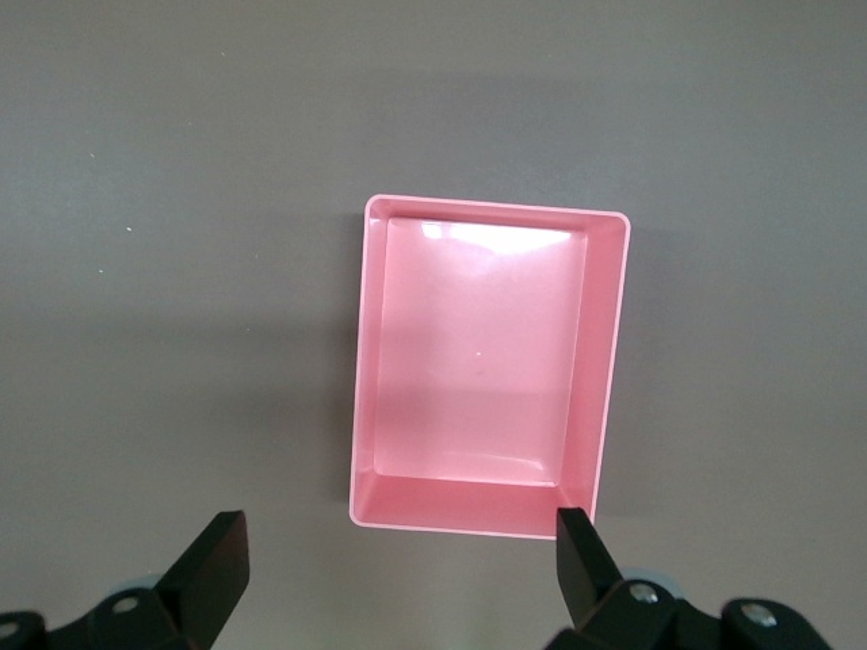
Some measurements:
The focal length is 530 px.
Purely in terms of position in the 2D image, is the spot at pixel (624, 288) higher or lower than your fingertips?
Higher.
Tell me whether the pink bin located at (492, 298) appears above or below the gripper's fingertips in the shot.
Above.
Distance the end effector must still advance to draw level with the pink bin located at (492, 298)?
About 425 millimetres.
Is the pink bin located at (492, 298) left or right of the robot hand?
Right.
